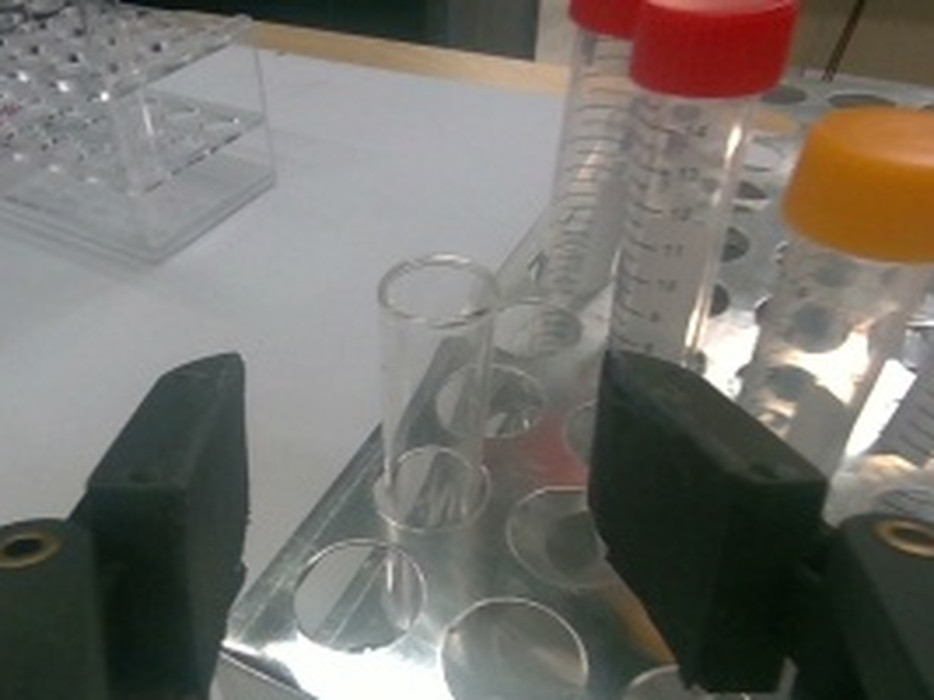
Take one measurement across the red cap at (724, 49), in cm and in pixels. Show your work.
Actual span ~ 2.0 cm
Opposite edges: (634, 49), (788, 49)
Span in the image = 788 - 634 = 154 px
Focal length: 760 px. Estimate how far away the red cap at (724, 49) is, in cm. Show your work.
Depth = focal length * actual span / span in the image = 760 * 2.0 / 154 = 9.9 cm
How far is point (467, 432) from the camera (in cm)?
10.7
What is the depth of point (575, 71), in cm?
13.4
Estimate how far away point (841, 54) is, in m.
1.24
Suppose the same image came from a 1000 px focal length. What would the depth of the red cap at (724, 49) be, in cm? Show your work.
Depth = focal length * actual span / span in the image = 1000 * 2.0 / 154 = 13.0 cm
